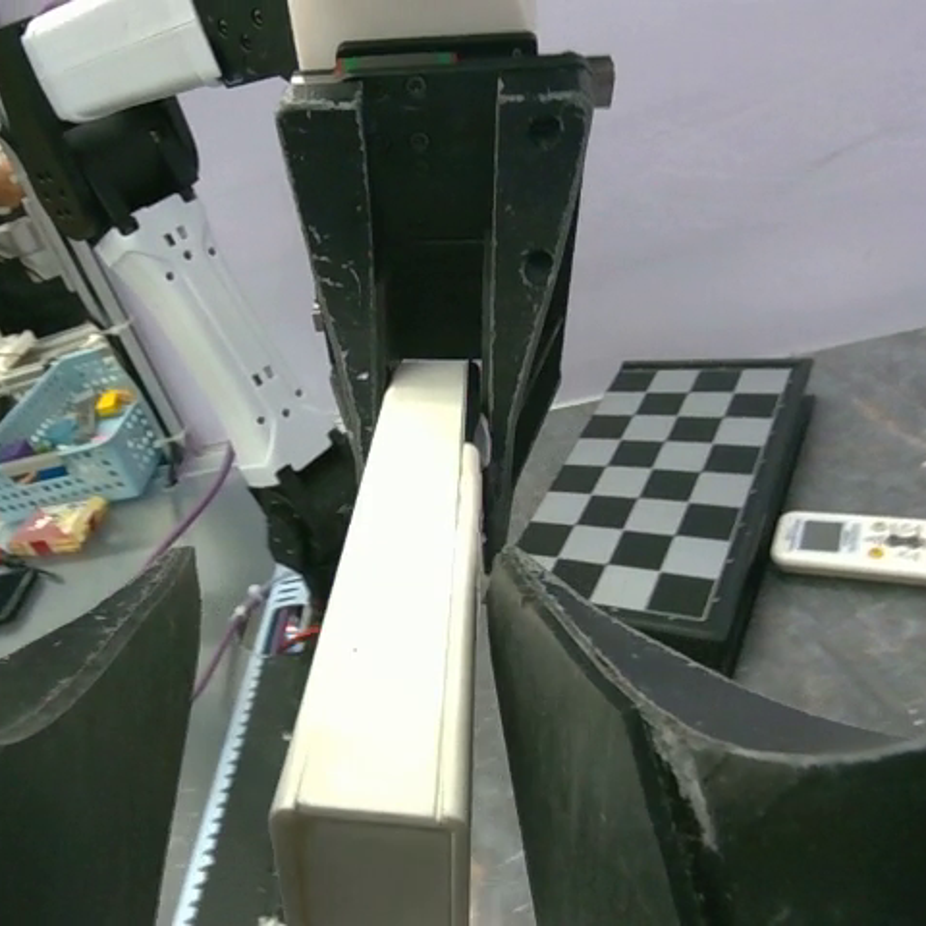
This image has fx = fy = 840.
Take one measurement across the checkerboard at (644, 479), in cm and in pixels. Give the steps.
Real size ≈ 16.2 cm
Endpoints: (568, 457), (774, 518)
Apparent size = √((774 − 568)² + (518 − 457)²) = 215 px
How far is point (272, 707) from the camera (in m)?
0.604
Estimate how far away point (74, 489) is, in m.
0.928
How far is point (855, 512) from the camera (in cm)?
57.4
